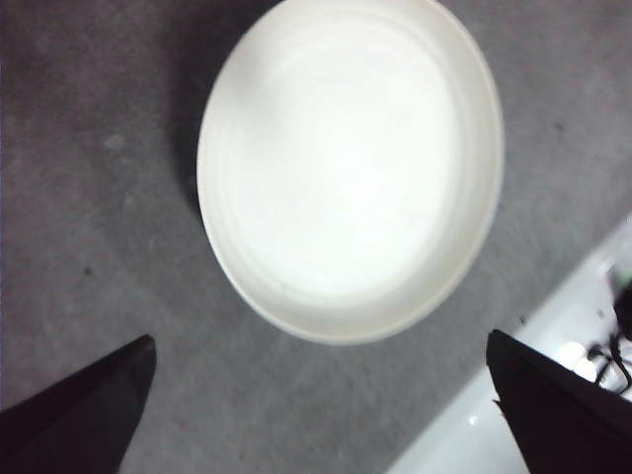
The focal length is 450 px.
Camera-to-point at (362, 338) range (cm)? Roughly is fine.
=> about 28cm
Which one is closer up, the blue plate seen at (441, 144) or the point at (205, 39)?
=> I can't find the blue plate in this picture.
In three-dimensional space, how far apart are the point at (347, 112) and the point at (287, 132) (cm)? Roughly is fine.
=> about 4cm
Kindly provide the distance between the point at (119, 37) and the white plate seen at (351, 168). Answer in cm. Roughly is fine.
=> about 14cm
